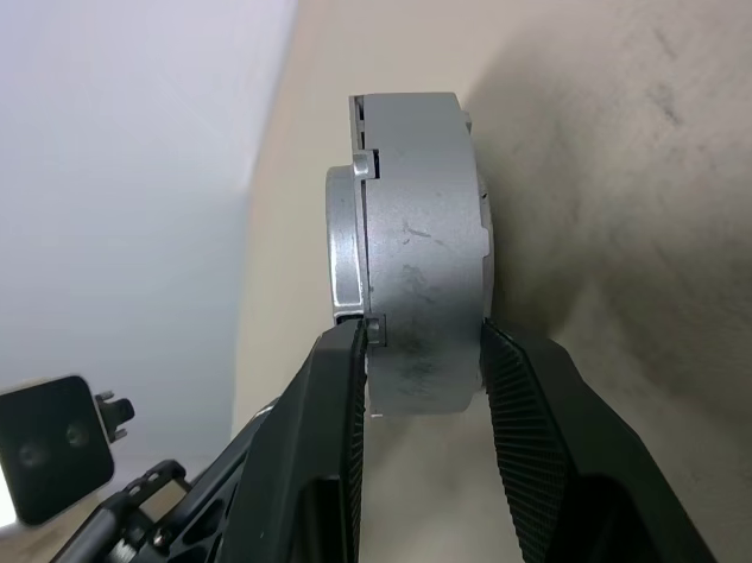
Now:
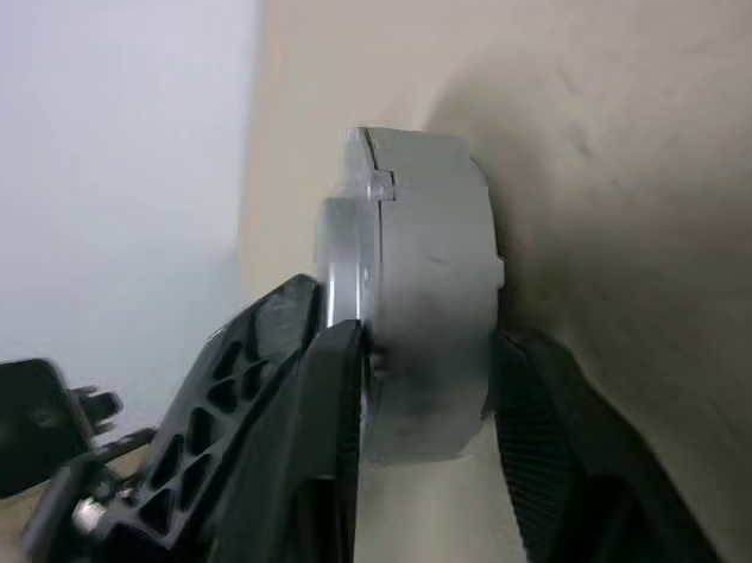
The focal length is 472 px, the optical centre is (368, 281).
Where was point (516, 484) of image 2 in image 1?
on the gripper
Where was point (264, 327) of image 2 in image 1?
moved
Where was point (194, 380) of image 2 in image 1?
moved
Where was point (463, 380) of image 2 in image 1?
moved
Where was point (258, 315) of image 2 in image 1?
moved
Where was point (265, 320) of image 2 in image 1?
moved
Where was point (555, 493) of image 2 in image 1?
on the gripper
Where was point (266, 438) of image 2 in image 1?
on the gripper
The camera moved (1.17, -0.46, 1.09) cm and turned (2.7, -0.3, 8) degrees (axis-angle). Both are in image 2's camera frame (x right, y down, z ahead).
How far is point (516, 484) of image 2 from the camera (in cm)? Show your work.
In image 1: it moves with the camera, so can't triangulate
Depth by eye: about 7.9 cm
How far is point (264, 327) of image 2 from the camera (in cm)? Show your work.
In image 1: it moved, so can't triangulate
Depth by eye: about 11.2 cm
